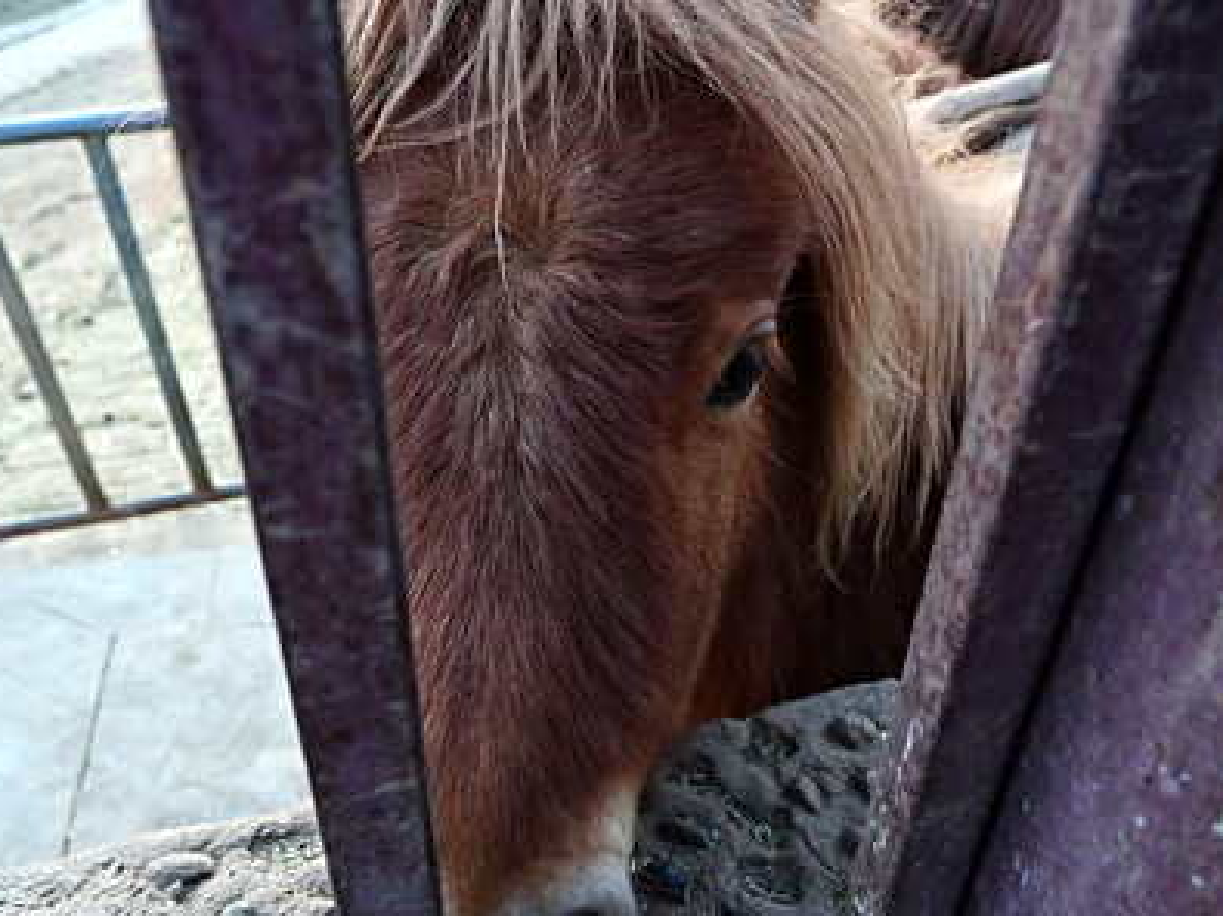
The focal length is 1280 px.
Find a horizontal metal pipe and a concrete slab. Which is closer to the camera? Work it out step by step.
Horizontal metal pipe: at (72, 518), depth ≈ 188.1 cm
Concrete slab: at (190, 734), depth ≈ 160.5 cm
Comparison: 160.5 < 188.1
Closer: concrete slab
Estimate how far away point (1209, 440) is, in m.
0.529
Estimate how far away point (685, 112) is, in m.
0.853
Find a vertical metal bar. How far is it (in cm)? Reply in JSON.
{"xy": [23, 323], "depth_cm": 175.0}
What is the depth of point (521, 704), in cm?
76.3
